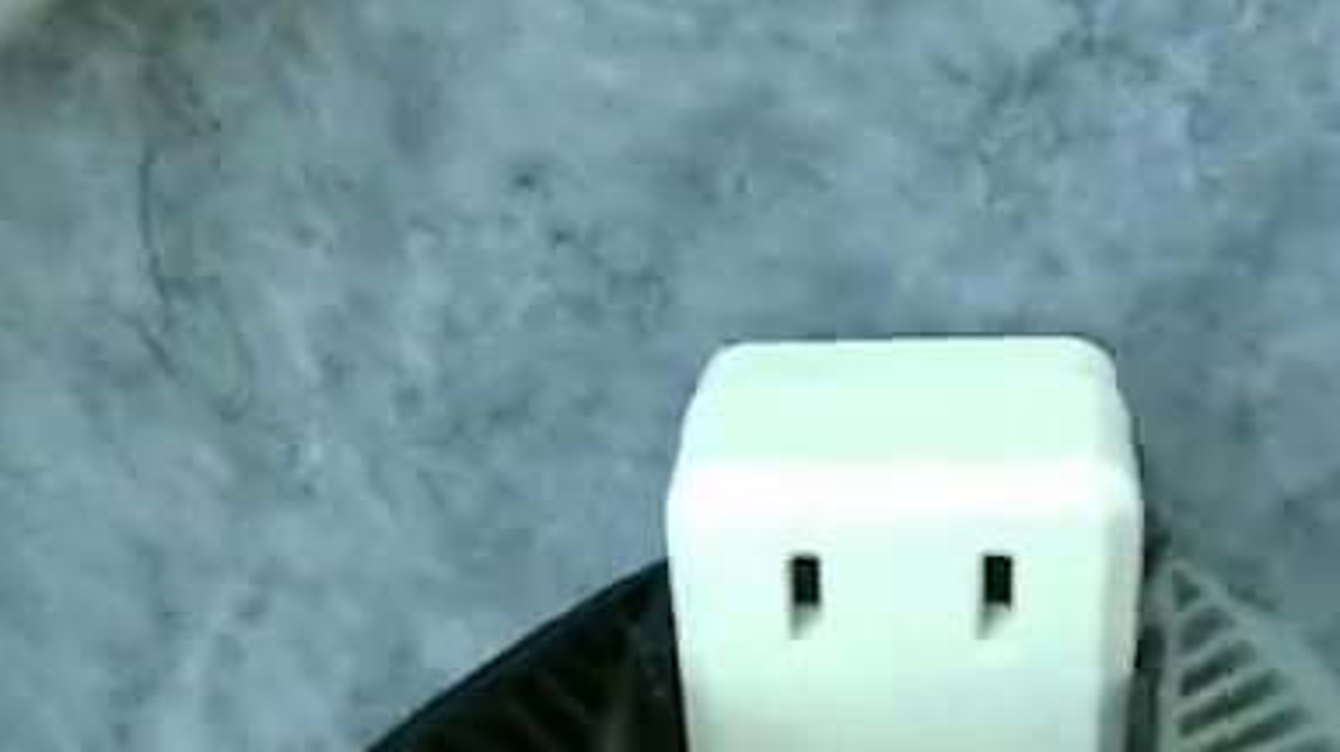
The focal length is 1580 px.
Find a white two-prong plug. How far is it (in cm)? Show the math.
Location: (907, 519)
Edge pixels: (683, 685), (1124, 685)
Size in the image = 1124 − 683 = 441 px
Actual size ≈ 3.1 cm
Distance = focal length × actual size / size in the image = 1580 × 3.1 / 441 = 11.1 cm
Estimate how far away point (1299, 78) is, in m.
0.118
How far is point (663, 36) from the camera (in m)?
0.119
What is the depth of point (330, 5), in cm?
12.0
